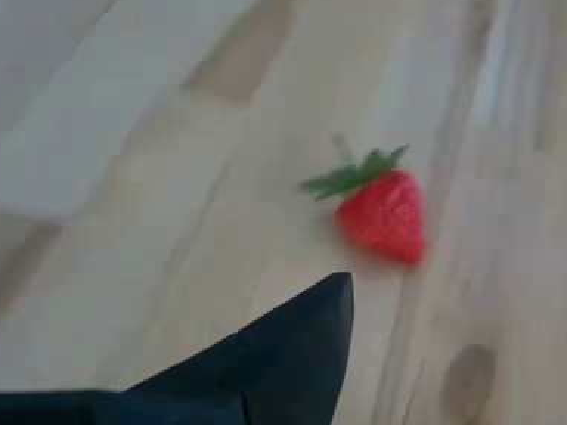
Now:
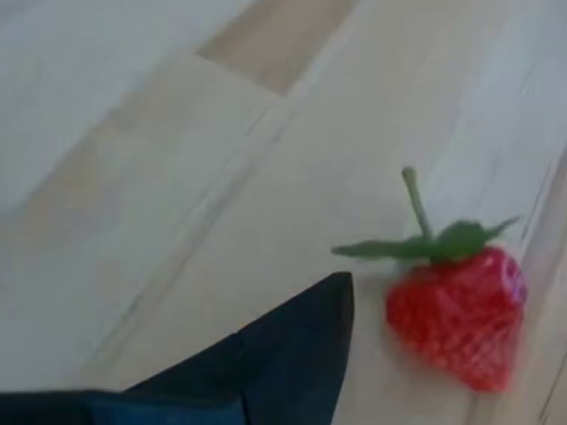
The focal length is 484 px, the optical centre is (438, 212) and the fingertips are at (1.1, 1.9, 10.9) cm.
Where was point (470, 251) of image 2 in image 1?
[383, 173]
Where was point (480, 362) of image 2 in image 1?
[398, 240]
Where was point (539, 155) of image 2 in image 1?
[430, 115]
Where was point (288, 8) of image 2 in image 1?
[239, 46]
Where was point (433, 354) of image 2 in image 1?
[369, 242]
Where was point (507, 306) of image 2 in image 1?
[410, 202]
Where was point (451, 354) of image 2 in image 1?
[379, 238]
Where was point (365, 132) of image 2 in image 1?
[305, 119]
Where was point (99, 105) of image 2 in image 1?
[115, 137]
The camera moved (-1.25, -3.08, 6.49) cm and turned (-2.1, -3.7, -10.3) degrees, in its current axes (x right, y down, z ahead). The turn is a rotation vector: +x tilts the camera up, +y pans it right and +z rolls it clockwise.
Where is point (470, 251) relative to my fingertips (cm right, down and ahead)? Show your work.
Match in image 1: (383, 173)
Lens distortion: small
Corrected for the turn = (383, 173) rotated by (2.1, 3.7, 10.3) degrees = (424, 149)
Disparity in y = 149 - 251 = -102 px
Pixels from centre = 149 - 212 = -63 px
Depth = (focal length * move down - pixels from centre * move ahead) / disparity = (484 * (-3.08) - (-63) * 6.49) / (-102) = (-1490.72 - (-408.87)) / (-102) = -1081.85 / (-102) = 10.6 cm
Right of the camera = (x - centre x) * depth / focal length = (470 - 438) * 10.6 / 484 = 0.7 cm
Down from the camera = (y - centre y) * depth / focal length = (251 - 212) * 10.6 / 484 = 0.9 cm
From the fingertips = (right, down, depth) - fingertips = (0.7, 0.9, 10.6) - (1.1, 1.9, 10.9) = (-0.4, -1.0, -0.3) cm
Between the fingers? maybe
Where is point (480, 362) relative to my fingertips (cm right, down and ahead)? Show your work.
Match in image 1: (398, 240)
Lens distortion: small
Corrected for the turn = (398, 240) rotated by (2.1, 3.7, 10.3) degrees = (426, 217)
Disparity in y = 217 - 362 = -145 px
Pixels from centre = 217 - 212 = 5 px
Depth = (focal length * move down - pixels from centre * move ahead) / disparity = (484 * (-3.08) - 5 * 6.49) / (-145) = (-1490.72 - 32.45) / (-145) = -1523.17 / (-145) = 10.5 cm
Right of the camera = (x - centre x) * depth / focal length = (480 - 438) * 10.5 / 484 = 0.9 cm
Down from the camera = (y - centre y) * depth / focal length = (362 - 212) * 10.5 / 484 = 3.3 cm
From the fingertips = (right, down, depth) - fingertips = (0.9, 3.3, 10.5) - (1.1, 1.9, 10.9) = (-0.2, 1.4, -0.4) cm
Between the fingers? maybe
